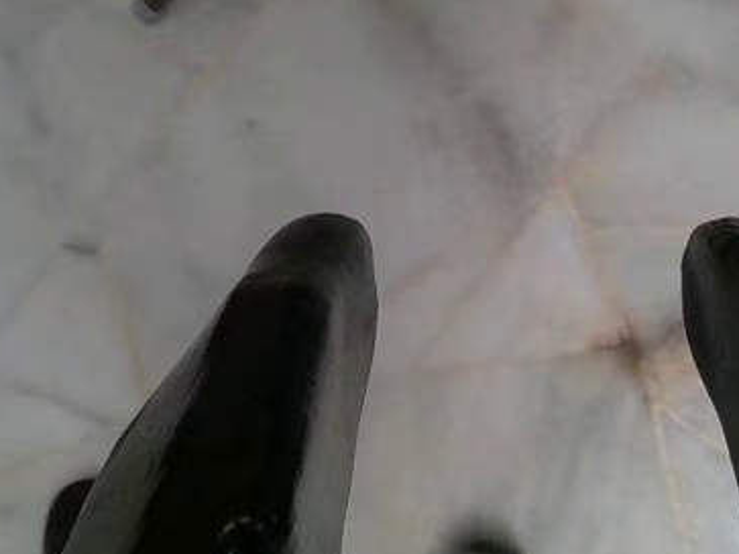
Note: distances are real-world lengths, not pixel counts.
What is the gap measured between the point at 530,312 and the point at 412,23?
27.3cm

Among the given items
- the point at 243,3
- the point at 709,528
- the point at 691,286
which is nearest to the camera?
the point at 691,286

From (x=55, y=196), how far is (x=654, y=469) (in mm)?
552

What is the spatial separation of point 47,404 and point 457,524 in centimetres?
35.1

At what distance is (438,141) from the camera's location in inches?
26.77

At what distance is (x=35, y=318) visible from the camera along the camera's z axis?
2.342ft

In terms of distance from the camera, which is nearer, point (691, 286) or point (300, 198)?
point (691, 286)

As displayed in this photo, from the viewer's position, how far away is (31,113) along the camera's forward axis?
0.760 metres

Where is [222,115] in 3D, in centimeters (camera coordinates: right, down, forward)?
(-13.0, -14.4, 71.6)

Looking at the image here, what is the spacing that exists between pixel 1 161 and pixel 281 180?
0.890 feet

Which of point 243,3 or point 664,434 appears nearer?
point 664,434

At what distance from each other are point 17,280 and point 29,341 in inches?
2.20

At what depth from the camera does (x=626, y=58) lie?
0.664 m

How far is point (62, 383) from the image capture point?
70.1 centimetres

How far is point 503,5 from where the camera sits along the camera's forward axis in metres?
0.689

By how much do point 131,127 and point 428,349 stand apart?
33.4 cm

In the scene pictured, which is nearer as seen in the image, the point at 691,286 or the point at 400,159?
the point at 691,286

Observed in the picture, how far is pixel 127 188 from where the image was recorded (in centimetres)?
71.9

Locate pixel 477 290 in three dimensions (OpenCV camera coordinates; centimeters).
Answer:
(8.7, 1.0, 65.6)

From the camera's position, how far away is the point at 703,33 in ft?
2.154

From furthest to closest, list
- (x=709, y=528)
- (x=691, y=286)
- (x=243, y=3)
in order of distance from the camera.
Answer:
1. (x=243, y=3)
2. (x=709, y=528)
3. (x=691, y=286)

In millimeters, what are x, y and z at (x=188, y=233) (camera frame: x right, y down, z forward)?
(-155, -39, 703)

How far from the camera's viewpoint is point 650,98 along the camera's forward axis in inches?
25.81
